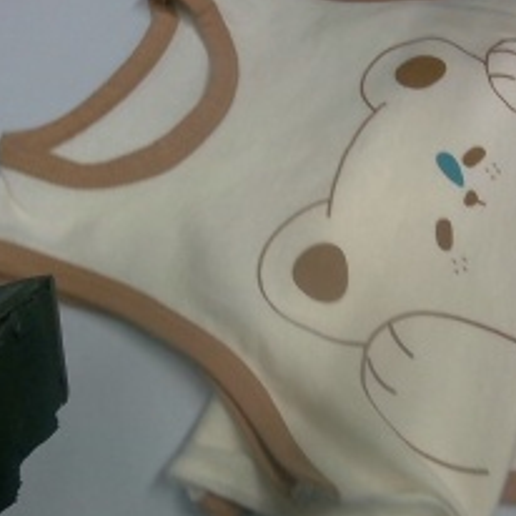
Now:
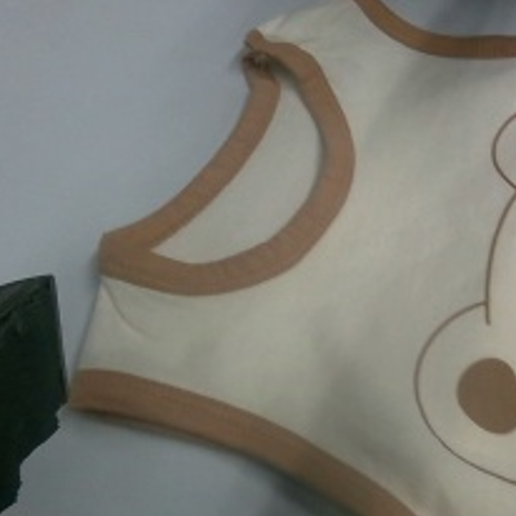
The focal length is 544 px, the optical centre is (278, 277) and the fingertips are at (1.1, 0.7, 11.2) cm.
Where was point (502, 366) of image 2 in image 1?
[335, 250]
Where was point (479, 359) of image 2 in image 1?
[316, 244]
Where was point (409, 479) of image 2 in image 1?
[241, 334]
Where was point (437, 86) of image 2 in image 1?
[321, 24]
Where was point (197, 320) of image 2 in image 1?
[80, 207]
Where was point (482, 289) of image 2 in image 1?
[328, 190]
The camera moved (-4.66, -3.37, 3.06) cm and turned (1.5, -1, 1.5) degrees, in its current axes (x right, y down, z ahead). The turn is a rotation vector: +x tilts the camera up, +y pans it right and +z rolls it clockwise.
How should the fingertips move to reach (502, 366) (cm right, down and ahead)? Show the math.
Match in image 1: (335, 250)
Lens distortion: small
Without the rotation = (335, 250) rotated by (-1.5, 1, -1.5) degrees = (344, 263)
Shift in x = 344 − 502 = -158 px
Pixels from centre = 344 − 278 = 66 px
Depth = (focal length × move right − pixels from centre × move ahead) / shift = (544 × (-4.66) − 66 × 3.06) / (-158) = (-2535.04 − 201.96) / (-158) = -2737 / (-158) = 17.3 cm
Right of the camera = (x − centre x) × depth / focal length = (502 − 278) × 17.3 / 544 = 7.1 cm
Down from the camera = (y − centre y) × depth / focal length = (366 − 277) × 17.3 / 544 = 2.8 cm
Offset = (right, down, depth) − fingertips = (7.1, 2.8, 17.3) − (1.1, 0.7, 11.2) = (6.0, 2.1, 6.1) cm
Between the fingers? no
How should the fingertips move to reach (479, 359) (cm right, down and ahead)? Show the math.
Match in image 1: (316, 244)
Lens distortion: small
Without the rotation = (316, 244) rotated by (-1.5, 1, -1.5) degrees = (325, 257)
Shift in x = 325 − 479 = -154 px
Pixels from centre = 325 − 278 = 47 px
Depth = (focal length × move right − pixels from centre × move ahead) / shift = (544 × (-4.66) − 47 × 3.06) / (-154) = (-2535.04 − 143.82) / (-154) = -2678.86 / (-154) = 17.4 cm
Right of the camera = (x − centre x) × depth / focal length = (479 − 278) × 17.4 / 544 = 6.4 cm
Down from the camera = (y − centre y) × depth / focal length = (359 − 277) × 17.4 / 544 = 2.6 cm
Offset = (right, down, depth) − fingertips = (6.4, 2.6, 17.4) − (1.1, 0.7, 11.2) = (5.3, 1.9, 6.2) cm
Between the fingers? no
